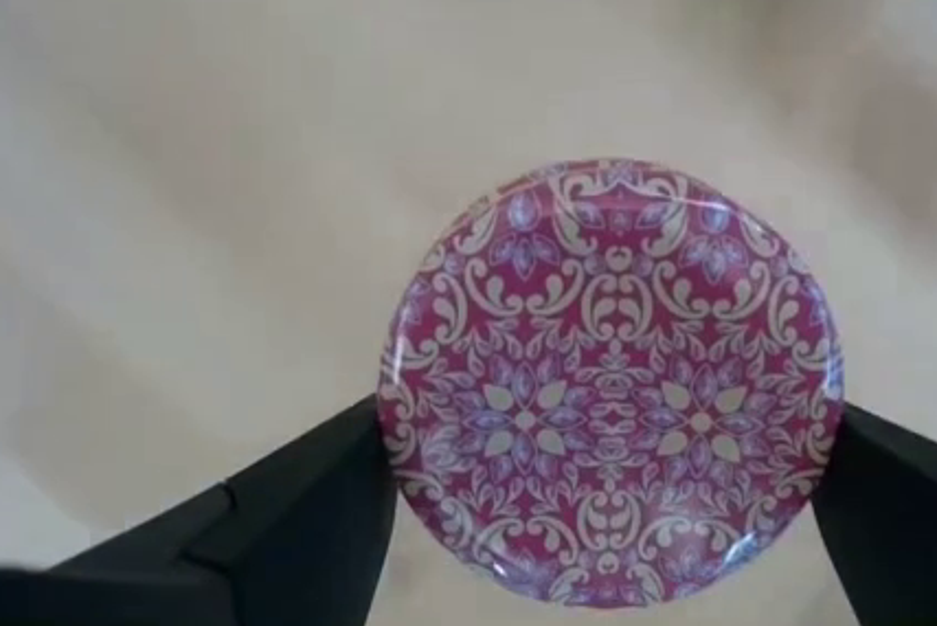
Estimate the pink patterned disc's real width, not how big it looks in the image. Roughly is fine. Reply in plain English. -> I'd put it at 2 inches.
